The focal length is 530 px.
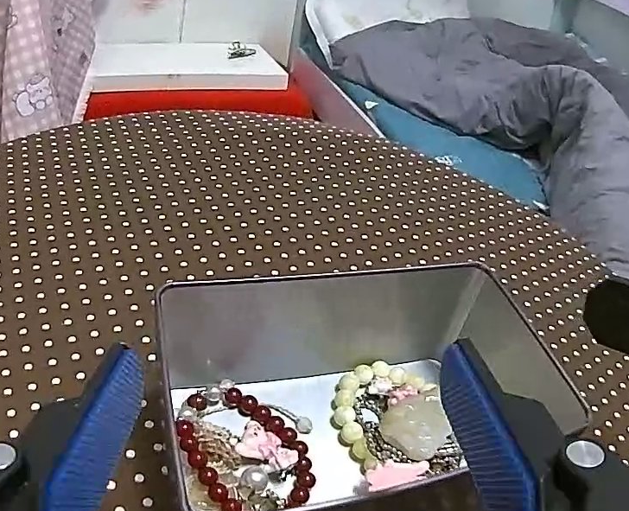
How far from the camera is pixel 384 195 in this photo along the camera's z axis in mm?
388

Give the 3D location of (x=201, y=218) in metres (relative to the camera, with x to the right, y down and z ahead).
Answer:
(-0.070, -0.023, 0.327)

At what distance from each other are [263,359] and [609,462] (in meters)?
0.17

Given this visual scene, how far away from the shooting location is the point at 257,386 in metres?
0.23

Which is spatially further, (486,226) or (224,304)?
(486,226)

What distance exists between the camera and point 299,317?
0.21 m

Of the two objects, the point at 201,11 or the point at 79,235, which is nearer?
the point at 79,235

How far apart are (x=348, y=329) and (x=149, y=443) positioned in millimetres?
97

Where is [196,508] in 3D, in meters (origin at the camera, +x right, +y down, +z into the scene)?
(-0.042, 0.093, 0.177)

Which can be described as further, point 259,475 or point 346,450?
point 346,450

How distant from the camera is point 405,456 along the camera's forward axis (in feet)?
0.67

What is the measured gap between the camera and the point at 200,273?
28.9cm

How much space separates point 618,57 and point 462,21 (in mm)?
731

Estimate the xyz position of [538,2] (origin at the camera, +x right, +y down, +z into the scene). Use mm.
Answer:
(915, -996, 1842)

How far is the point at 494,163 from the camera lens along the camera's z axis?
112.1 centimetres

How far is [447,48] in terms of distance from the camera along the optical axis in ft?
4.54

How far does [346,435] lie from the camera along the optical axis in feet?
0.71

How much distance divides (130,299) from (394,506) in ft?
0.57

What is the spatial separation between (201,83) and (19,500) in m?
1.40

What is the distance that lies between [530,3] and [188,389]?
6.988ft

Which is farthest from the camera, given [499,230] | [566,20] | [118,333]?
[566,20]

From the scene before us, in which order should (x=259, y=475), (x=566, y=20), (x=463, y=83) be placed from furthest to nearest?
(x=566, y=20) > (x=463, y=83) > (x=259, y=475)

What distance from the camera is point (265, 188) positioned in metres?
0.37
